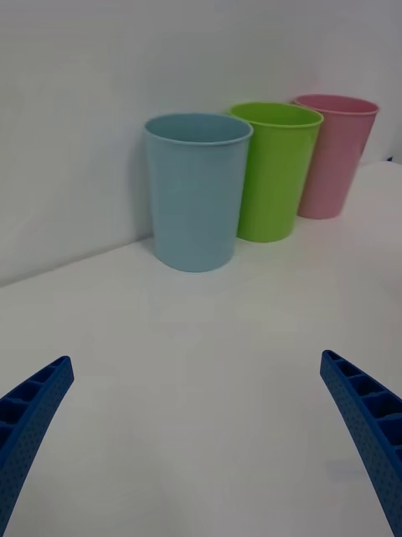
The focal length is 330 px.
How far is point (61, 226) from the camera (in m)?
0.54
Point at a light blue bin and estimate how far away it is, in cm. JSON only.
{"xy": [197, 192], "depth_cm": 47.8}
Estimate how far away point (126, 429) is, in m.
0.35
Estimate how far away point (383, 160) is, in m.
1.05
